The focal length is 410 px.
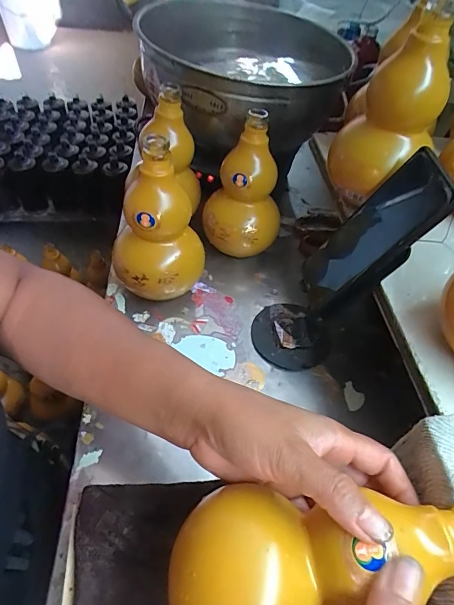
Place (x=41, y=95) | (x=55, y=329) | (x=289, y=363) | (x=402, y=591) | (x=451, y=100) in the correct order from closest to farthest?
1. (x=402, y=591)
2. (x=55, y=329)
3. (x=289, y=363)
4. (x=451, y=100)
5. (x=41, y=95)

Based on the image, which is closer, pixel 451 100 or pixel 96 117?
pixel 451 100

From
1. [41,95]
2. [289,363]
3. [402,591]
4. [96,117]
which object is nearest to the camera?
[402,591]

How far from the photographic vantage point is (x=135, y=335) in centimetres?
30.2

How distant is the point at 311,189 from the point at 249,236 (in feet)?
1.033

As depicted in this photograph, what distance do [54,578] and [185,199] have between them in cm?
34.2

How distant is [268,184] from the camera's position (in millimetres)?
506

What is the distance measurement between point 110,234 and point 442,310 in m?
1.181

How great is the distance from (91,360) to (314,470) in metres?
0.173

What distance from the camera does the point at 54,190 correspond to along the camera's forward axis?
130.3cm

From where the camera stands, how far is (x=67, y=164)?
124.5 cm

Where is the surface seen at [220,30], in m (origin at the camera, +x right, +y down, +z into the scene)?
(-0.010, -0.422, 0.643)

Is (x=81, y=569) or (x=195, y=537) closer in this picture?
(x=195, y=537)

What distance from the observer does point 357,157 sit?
1.333 ft

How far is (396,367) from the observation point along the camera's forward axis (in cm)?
44.2

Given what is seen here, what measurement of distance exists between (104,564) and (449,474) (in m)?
0.228

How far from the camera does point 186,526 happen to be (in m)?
0.239

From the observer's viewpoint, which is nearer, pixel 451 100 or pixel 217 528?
pixel 217 528

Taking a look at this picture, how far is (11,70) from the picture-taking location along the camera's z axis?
226.0 cm

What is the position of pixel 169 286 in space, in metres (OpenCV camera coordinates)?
(-0.063, -0.017, 0.445)

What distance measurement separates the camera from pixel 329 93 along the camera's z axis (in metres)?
0.602

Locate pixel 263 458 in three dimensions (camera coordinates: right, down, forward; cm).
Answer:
(2.0, 8.5, 22.0)

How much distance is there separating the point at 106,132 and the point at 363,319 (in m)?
1.187
